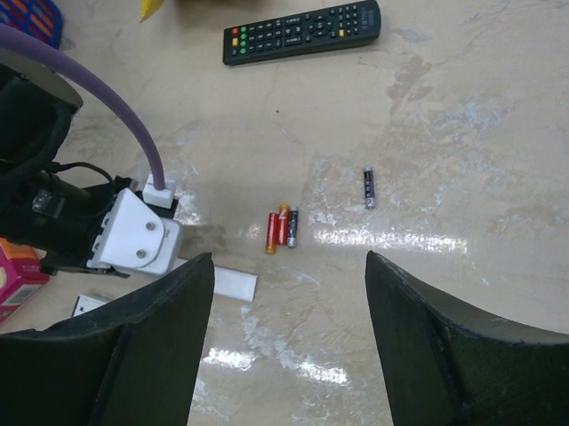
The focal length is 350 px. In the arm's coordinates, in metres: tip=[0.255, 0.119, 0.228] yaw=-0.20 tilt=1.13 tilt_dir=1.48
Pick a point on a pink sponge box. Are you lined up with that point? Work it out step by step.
Pink sponge box: at (22, 279)
Where the gripper would land if lowered straight down: (335, 286)
Offset right in the image ≈ -0.342 m
Offset up in the image ≈ 0.007 m
Image right, in the arm's axes = (cos(yaw), sin(yaw)) = (cos(-0.20), sin(-0.20)) = (0.980, -0.199)
Image up, in the arm's axes = (-sin(yaw), cos(yaw)) = (0.199, 0.980)
Move = offset right × image right + offset up × image up = -0.342 × (0.980, -0.199) + 0.007 × (0.199, 0.980) = (-0.334, 0.075) m
New position = tip + move = (0.255, 0.119) + (-0.334, 0.075) = (-0.079, 0.194) m
Distance to move = √((-0.334)² + 0.075²) = 0.342 m
Lined up (within 0.02 m)? 0.342 ≥ 0.02, so no
